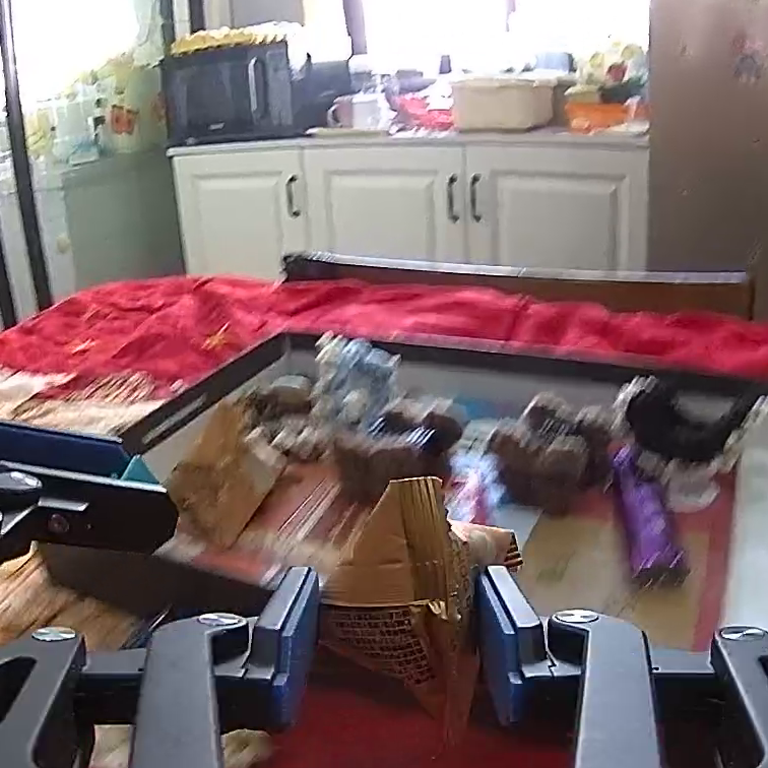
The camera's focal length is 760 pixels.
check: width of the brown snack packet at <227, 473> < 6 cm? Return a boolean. True
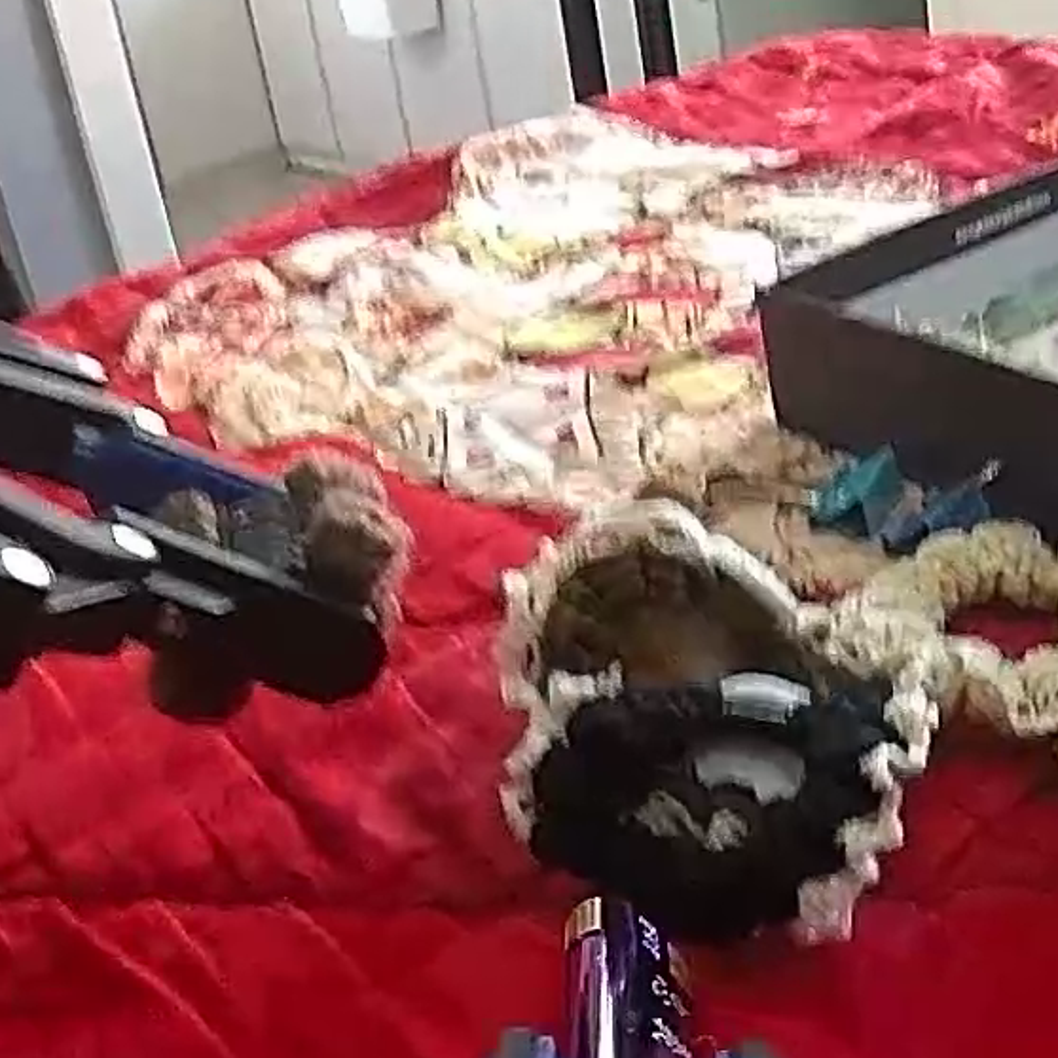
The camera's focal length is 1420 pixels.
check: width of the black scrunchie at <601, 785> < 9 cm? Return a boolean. True
